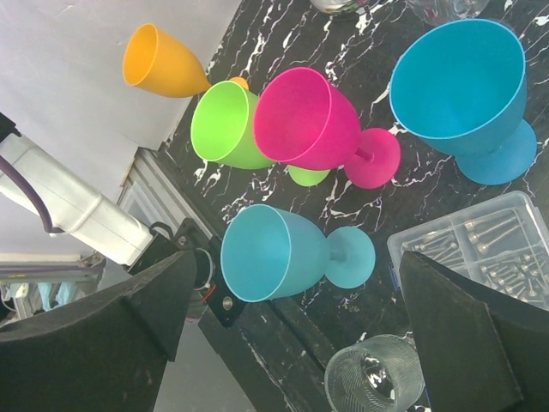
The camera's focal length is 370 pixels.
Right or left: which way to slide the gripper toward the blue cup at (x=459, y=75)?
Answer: right
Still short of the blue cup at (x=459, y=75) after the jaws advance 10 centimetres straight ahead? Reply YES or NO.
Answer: YES
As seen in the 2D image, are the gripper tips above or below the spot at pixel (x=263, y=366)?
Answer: above
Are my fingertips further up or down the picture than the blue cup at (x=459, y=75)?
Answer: down
